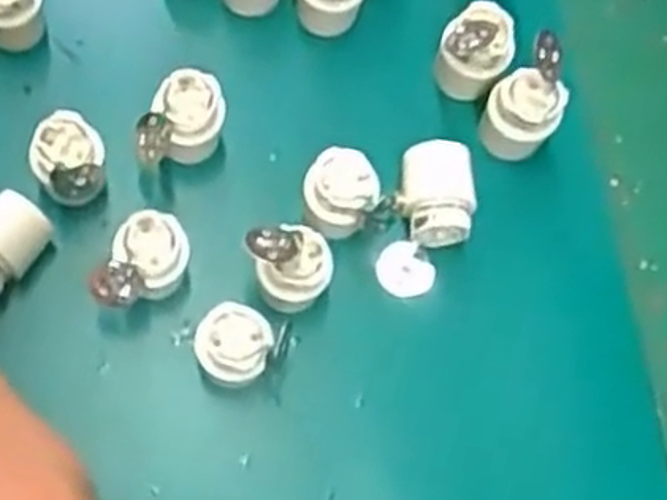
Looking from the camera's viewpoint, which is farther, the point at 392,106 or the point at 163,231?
the point at 392,106

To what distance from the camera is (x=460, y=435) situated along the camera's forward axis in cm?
31.2

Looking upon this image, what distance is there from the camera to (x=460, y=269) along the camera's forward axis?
326 mm

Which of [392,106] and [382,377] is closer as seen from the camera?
[382,377]

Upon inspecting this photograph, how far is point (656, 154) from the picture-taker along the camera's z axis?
346 millimetres

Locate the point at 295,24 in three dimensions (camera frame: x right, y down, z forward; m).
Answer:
(-0.013, -0.073, 0.345)

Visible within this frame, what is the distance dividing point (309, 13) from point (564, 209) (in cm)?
9.9

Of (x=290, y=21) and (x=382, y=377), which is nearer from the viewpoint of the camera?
(x=382, y=377)

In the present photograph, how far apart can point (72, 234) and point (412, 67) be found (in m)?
0.121

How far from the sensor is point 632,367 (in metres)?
0.320

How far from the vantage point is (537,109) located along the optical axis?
317 millimetres

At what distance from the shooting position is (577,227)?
33.4 centimetres

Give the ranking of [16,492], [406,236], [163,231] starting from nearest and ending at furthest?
1. [16,492]
2. [163,231]
3. [406,236]

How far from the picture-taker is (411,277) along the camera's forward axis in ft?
1.046

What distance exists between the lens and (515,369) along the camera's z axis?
31.8 centimetres

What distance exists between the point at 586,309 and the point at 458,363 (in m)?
0.042

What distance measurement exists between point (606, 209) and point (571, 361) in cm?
5.0

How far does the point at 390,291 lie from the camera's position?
0.320 meters

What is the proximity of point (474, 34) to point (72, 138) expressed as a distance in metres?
0.120

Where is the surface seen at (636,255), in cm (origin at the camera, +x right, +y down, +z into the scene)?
(9.1, 0.2, 33.3)

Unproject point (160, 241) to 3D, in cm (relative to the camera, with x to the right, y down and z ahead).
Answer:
(-4.8, -0.3, 29.0)

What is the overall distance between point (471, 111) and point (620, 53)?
5.2cm

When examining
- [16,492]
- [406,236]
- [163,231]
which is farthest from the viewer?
[406,236]
